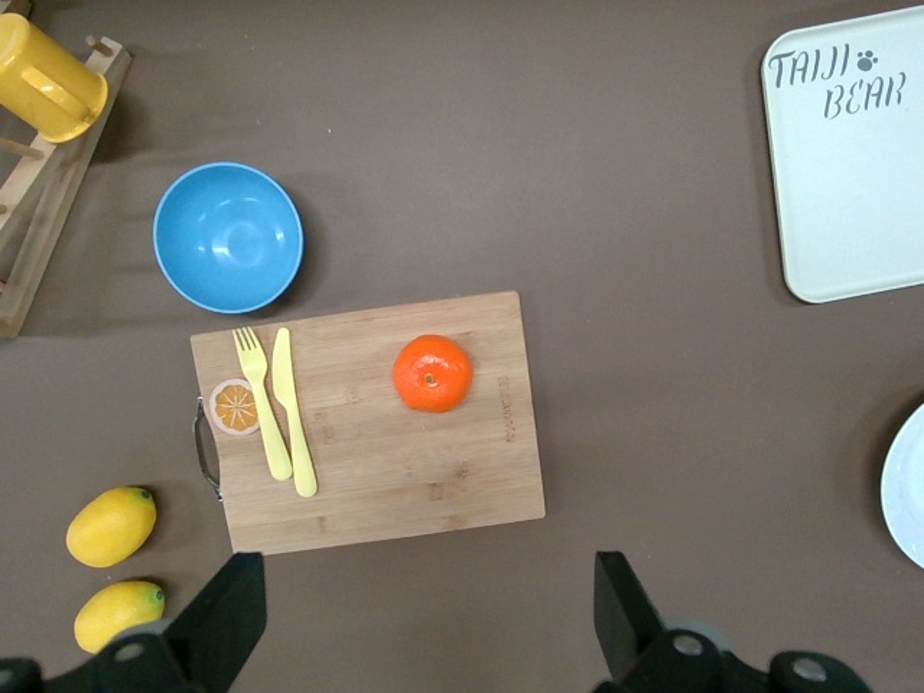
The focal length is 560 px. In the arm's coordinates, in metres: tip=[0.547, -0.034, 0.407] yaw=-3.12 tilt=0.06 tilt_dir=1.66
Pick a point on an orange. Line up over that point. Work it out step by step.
Orange: pixel (430, 374)
Spot straight below the gripper: (453, 364)
Offset right in the picture ≈ -0.021 m
Offset up in the picture ≈ -0.009 m
Picture right, in the arm's axes = (cos(yaw), sin(yaw)) = (cos(-3.12), sin(-3.12)) = (-1.000, -0.022)
Picture up, in the arm's axes = (-sin(yaw), cos(yaw)) = (0.022, -1.000)
Move = offset right × picture right + offset up × picture up = -0.021 × (-1.000, -0.022) + (-0.009) × (0.022, -1.000) = (0.021, 0.009) m
Goal = tip + move = (0.547, -0.034) + (0.021, 0.009) = (0.568, -0.025) m
Distance to move = √(0.021² + 0.009²) = 0.023 m
Already lined up (within 0.02 m)? 0.023 ≥ 0.02, so no
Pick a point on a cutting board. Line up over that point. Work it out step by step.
Cutting board: pixel (402, 472)
Spot straight below the gripper: (453, 364)
Offset right in the picture ≈ -0.058 m
Offset up in the picture ≈ -0.121 m
Picture right, in the arm's axes = (cos(yaw), sin(yaw)) = (cos(-3.12), sin(-3.12)) = (-1.000, -0.022)
Picture up, in the arm's axes = (-sin(yaw), cos(yaw)) = (0.022, -1.000)
Move = offset right × picture right + offset up × picture up = -0.058 × (-1.000, -0.022) + (-0.121) × (0.022, -1.000) = (0.055, 0.122) m
Goal = tip + move = (0.547, -0.034) + (0.055, 0.122) = (0.602, 0.088) m
Distance to move = √(0.055² + 0.122²) = 0.134 m
Already lined up (within 0.02 m)? 0.134 ≥ 0.02, so no
